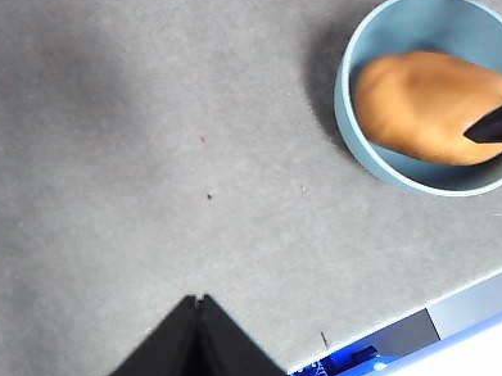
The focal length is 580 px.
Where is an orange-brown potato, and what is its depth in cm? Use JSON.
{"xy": [428, 105], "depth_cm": 32.3}
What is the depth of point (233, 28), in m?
0.373
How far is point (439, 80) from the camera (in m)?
0.325
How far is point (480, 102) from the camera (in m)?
0.318
